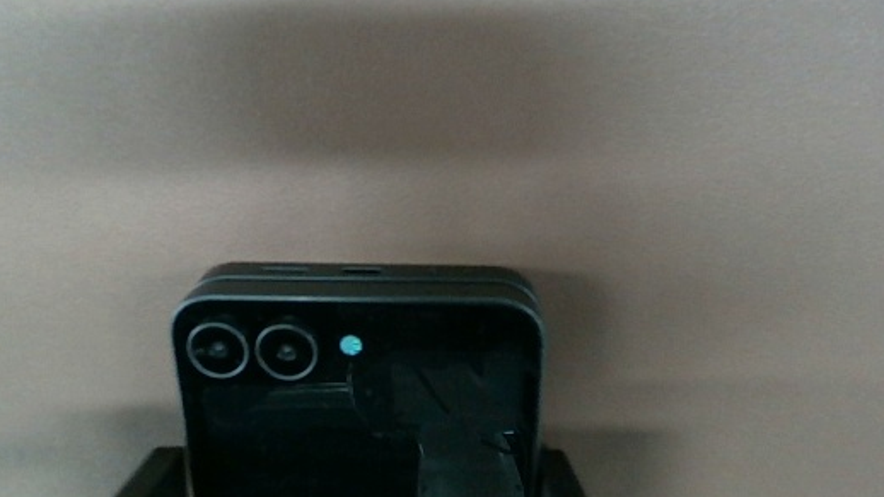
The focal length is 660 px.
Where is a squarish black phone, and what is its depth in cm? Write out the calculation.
Pixel: (362, 397)
Edge pixels: (187, 439), (536, 446)
Size in pixels = √((536 − 187)² + (446 − 439)²) = 349 px
Actual size ≈ 6.9 cm
Depth = focal length × actual size ÷ size in pixels = 660 × 6.9 ÷ 349 = 13.0 cm
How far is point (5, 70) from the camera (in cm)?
12.4
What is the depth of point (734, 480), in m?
0.146
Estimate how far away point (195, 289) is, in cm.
12.7
